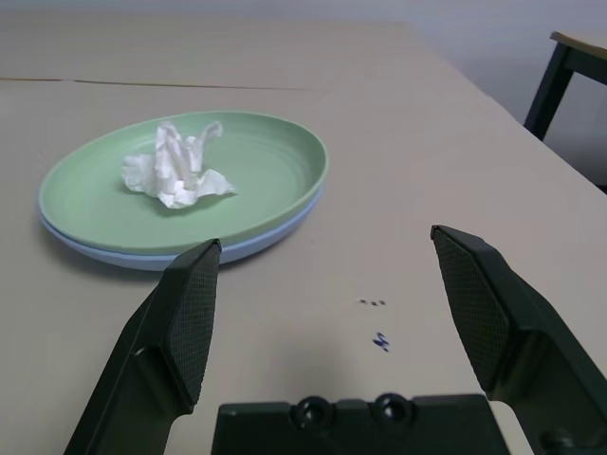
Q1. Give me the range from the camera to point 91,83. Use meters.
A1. Its depth is about 0.522m.

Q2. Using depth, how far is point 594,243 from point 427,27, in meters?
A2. 0.908m or so.

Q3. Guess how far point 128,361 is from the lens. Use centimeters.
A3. It's about 7.7cm away.

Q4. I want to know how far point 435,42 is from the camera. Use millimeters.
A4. The depth is 1019mm.

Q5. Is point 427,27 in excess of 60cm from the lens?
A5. Yes.

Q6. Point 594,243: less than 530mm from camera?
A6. Yes.

